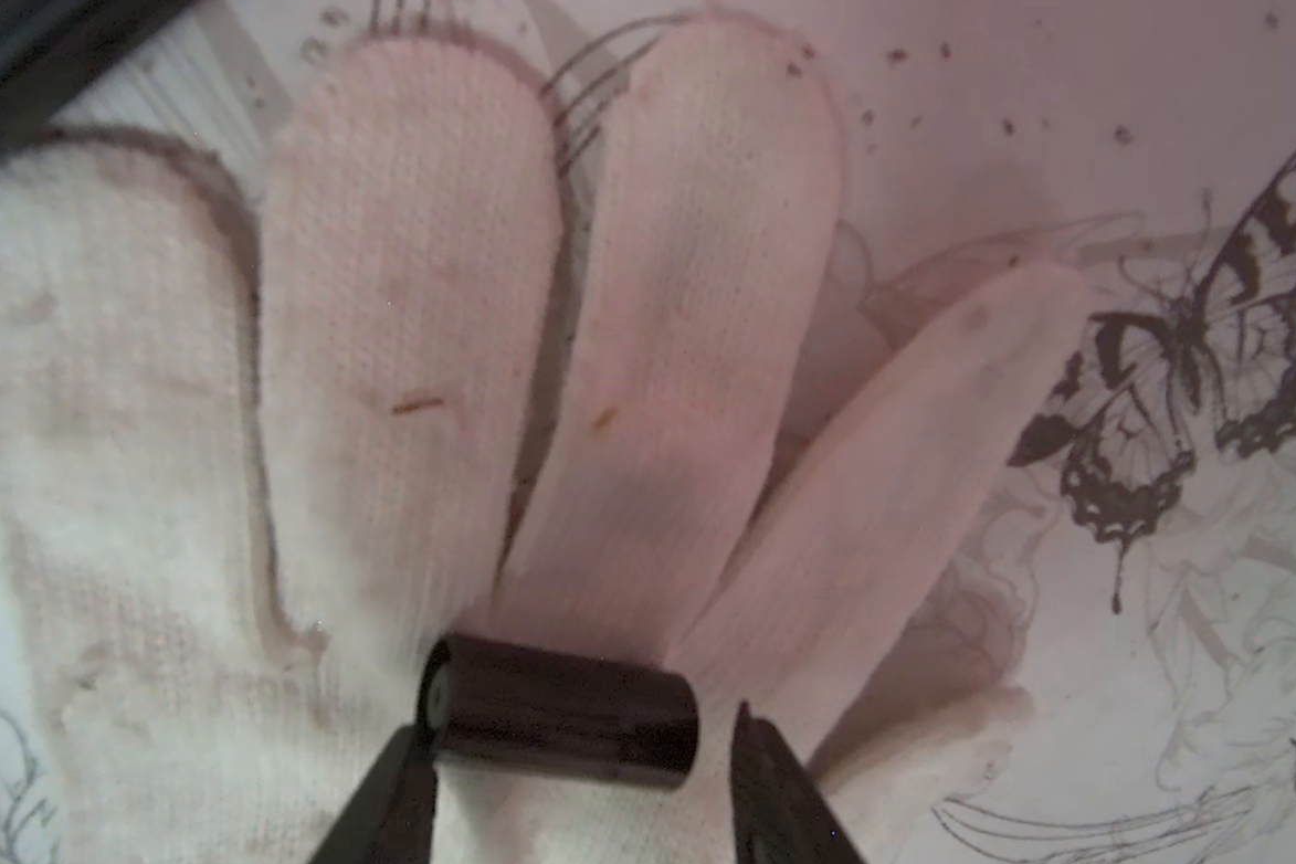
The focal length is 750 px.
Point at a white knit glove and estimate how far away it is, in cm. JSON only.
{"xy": [344, 389], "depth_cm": 8.8}
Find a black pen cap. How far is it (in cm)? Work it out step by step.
Position in the image: (561, 727)
Opposite edges: (418, 691), (698, 740)
Apparent size = √((698 - 418)² + (740 - 691)²) = 284 px
Physical size ≈ 3.5 cm
Distance from the camera = focal length × physical size / apparent size = 750 × 3.5 / 284 = 9.2 cm
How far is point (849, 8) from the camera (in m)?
0.088
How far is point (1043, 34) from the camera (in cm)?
9.5
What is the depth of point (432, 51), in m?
0.079
